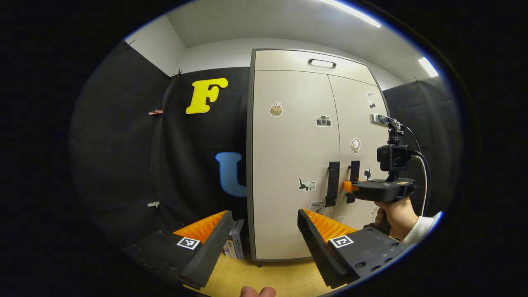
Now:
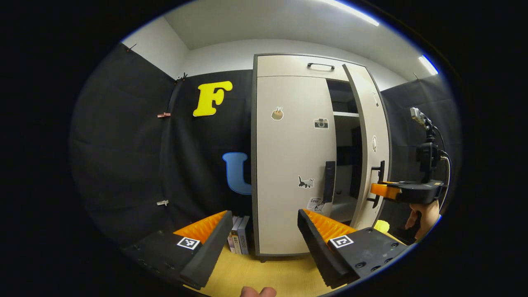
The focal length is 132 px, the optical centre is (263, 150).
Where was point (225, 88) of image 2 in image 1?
[220, 85]
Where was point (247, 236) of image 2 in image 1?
[242, 241]
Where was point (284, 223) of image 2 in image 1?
[282, 228]
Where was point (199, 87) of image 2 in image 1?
[194, 84]
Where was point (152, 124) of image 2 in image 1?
[144, 122]
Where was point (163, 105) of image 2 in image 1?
[156, 102]
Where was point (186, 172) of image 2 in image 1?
[177, 172]
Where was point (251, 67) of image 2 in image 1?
[248, 63]
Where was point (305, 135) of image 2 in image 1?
[306, 132]
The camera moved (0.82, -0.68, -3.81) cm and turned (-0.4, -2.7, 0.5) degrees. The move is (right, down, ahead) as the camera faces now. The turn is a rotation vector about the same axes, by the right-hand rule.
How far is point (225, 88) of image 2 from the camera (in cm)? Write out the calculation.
Match in image 1: (220, 85)
Lens distortion: too large to triangulate
Depth by eye ≈ 79.4 cm
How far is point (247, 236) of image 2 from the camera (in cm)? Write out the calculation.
Match in image 1: (242, 241)
Lens distortion: too large to triangulate
Depth by eye ≈ 52.3 cm
